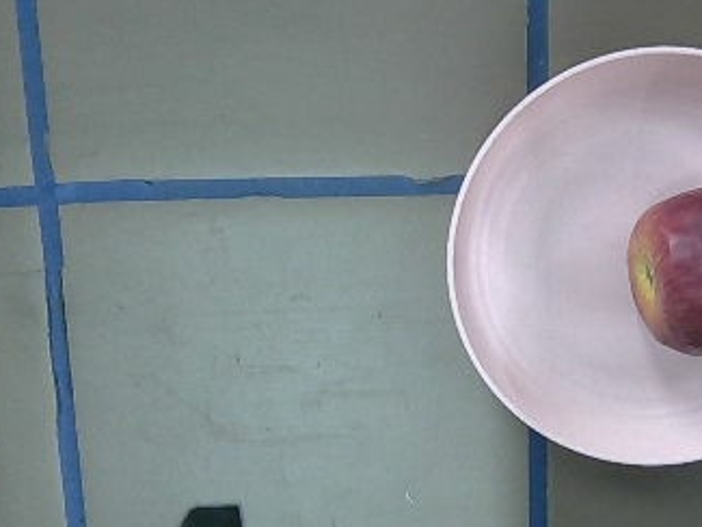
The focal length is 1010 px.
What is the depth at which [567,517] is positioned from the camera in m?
0.51

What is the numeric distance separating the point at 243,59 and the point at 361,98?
59 mm

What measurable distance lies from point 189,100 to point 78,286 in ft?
0.35

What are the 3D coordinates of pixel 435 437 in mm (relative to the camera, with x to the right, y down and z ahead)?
(43, 88, 509)

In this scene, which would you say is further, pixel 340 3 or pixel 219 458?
pixel 219 458

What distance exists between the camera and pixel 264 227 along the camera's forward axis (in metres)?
0.50

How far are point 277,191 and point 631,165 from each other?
0.17m

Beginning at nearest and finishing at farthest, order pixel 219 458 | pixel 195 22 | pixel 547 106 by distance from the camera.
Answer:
pixel 547 106 < pixel 195 22 < pixel 219 458

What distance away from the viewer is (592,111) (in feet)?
1.52

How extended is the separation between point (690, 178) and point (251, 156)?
210 mm

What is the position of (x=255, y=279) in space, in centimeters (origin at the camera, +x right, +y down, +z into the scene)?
(-4.6, 0.8, 50.6)

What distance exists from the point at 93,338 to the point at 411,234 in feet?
0.55

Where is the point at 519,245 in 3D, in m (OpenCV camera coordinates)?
(0.081, -0.009, 0.481)

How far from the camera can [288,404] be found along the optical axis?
0.52m

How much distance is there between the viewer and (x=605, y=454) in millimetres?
472

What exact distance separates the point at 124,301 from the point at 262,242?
0.247 ft

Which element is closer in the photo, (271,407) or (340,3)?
(340,3)

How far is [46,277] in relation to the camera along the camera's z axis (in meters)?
0.52

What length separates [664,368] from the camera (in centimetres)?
48.2

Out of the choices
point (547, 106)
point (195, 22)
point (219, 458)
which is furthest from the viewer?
point (219, 458)

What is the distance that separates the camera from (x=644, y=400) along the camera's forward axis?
0.48 m

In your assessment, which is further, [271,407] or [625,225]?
[271,407]

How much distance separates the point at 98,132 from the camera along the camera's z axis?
1.651 ft
